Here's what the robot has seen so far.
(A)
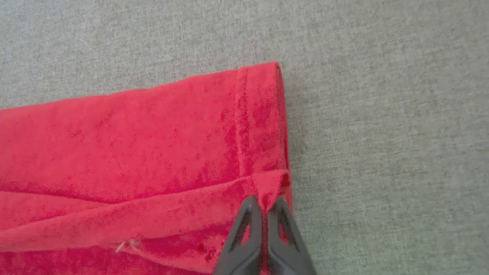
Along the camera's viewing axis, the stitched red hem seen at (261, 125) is 11.6 centimeters out.
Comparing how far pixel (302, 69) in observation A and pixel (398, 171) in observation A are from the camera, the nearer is pixel (398, 171) in observation A.
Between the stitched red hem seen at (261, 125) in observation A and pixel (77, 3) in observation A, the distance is 14.6 centimeters.
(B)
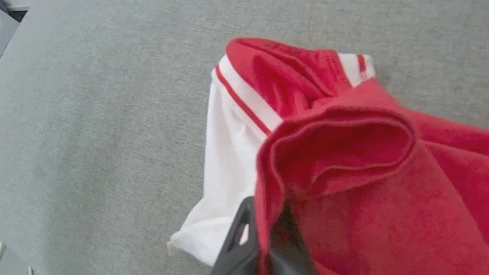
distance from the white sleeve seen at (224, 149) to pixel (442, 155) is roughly 11.2 centimeters
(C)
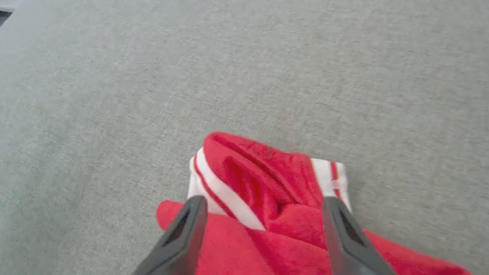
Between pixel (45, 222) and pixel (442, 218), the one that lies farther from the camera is pixel (45, 222).
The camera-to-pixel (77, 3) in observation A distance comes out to 18.8 centimeters.
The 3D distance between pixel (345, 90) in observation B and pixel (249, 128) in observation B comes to 5.6 centimeters.
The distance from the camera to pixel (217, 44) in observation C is 28.1 centimeters.
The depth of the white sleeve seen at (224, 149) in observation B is 17.9 centimeters.
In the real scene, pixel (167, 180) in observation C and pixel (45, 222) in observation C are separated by 11.9 centimeters, point to point.
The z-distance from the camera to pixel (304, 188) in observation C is 16.9 centimeters.
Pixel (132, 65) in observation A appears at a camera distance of 16.0 centimeters.
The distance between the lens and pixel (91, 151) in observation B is 28.2 centimeters.
